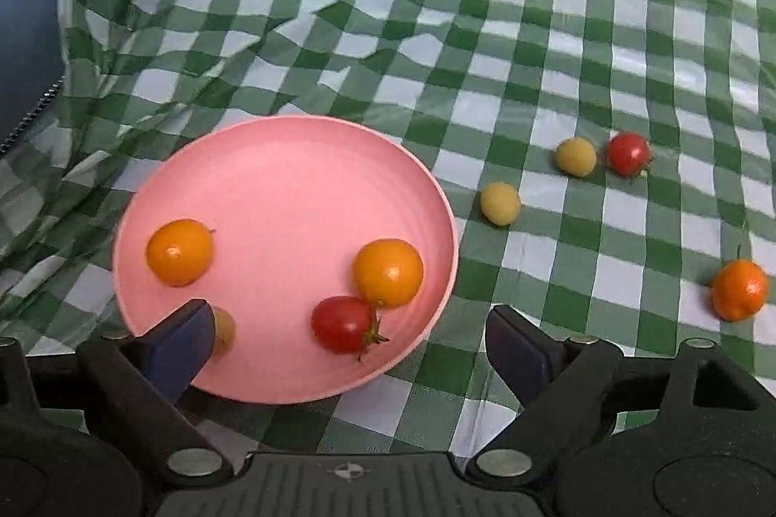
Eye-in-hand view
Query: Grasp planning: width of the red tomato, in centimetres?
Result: about 3.1 cm
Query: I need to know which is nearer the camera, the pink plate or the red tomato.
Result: the red tomato
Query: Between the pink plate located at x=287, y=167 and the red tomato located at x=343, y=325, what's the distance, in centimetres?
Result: about 12.8 cm
